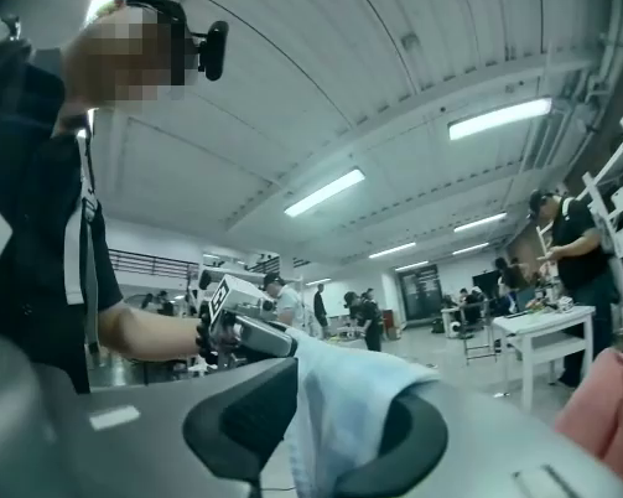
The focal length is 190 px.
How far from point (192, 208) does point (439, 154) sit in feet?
12.515

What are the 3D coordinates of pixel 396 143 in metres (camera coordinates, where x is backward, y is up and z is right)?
(-2.013, 1.311, 1.017)

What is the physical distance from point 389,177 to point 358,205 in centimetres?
80.1

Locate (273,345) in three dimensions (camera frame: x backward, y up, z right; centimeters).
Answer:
(-19.7, -11.0, -4.5)

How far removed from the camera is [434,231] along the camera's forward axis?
14.659ft

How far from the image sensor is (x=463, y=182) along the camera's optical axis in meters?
2.593

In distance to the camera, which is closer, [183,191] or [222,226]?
[183,191]

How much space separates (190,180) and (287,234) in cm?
233.3

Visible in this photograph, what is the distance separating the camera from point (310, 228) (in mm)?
4022

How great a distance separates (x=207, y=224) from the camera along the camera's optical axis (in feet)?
11.055

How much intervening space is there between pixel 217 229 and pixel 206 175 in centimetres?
152.8

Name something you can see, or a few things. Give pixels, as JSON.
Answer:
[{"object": "cloth", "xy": [342, 415]}]

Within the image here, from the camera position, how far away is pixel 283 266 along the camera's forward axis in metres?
4.390

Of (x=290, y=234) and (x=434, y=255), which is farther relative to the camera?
(x=434, y=255)

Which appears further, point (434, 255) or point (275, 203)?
point (434, 255)

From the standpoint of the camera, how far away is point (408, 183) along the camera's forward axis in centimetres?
276.6

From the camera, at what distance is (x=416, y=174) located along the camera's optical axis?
2.541 metres

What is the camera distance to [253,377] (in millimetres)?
71
